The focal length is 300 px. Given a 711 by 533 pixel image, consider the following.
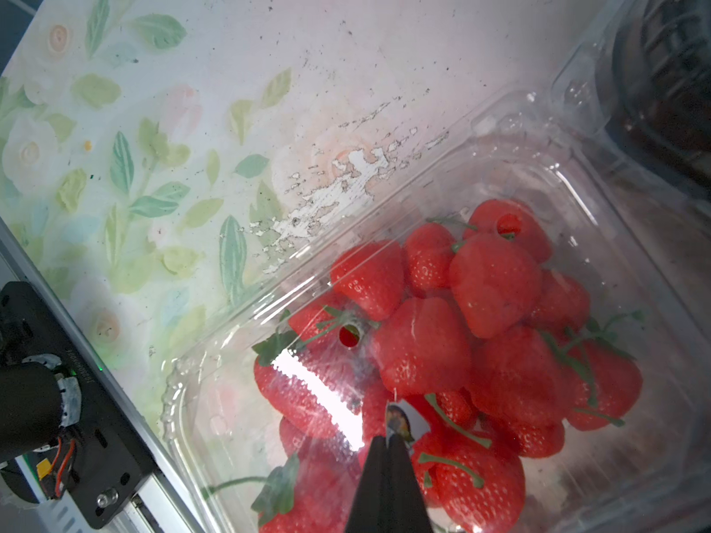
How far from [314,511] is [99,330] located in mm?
237

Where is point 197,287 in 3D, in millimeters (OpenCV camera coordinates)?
(-118, 15, 236)

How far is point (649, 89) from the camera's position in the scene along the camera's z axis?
0.101 m

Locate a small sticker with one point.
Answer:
(405, 420)

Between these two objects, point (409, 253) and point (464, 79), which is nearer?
point (409, 253)

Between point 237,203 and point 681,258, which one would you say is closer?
point 681,258

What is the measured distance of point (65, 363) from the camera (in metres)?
0.256

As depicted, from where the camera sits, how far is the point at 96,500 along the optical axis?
24.2 cm

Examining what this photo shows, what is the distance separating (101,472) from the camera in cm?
24.1

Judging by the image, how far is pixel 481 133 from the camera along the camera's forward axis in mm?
181

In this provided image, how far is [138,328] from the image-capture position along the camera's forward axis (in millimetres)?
251

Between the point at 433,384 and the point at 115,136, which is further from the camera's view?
the point at 115,136

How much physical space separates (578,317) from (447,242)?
0.230 ft

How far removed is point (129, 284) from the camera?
25.5 centimetres

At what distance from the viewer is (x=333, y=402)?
143mm

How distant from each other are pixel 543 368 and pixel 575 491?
0.098m

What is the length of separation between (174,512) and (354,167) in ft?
0.899

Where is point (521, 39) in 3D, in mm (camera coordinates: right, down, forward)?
(100, -127, 176)
